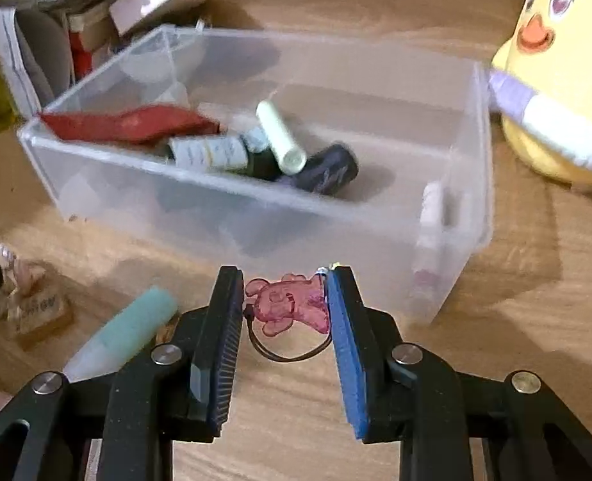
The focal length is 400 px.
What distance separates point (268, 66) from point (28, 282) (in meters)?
0.232

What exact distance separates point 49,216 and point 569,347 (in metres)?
0.349

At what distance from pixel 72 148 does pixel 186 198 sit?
73mm

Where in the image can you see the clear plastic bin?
[475,167]

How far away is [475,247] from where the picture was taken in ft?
0.439

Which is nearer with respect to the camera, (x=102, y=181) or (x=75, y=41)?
(x=102, y=181)

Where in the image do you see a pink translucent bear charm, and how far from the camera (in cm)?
(289,301), 13.3 cm

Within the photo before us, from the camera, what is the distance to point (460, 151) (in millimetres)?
248

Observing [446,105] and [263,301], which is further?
[446,105]

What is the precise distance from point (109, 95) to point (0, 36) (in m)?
0.174

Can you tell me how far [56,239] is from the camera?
24.0cm

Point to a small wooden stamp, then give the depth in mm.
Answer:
(41, 314), 189 mm

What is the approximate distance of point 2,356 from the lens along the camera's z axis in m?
0.180

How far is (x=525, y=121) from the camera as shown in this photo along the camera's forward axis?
19.3 cm

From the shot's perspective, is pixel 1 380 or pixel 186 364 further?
pixel 1 380

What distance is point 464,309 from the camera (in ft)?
0.642

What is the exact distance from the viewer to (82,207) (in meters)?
0.237

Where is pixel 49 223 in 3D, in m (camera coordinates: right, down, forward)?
(-0.180, -0.007, 0.250)

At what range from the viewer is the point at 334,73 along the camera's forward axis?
0.267 metres

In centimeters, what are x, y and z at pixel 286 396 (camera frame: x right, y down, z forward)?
(-0.4, 7.2, 17.4)
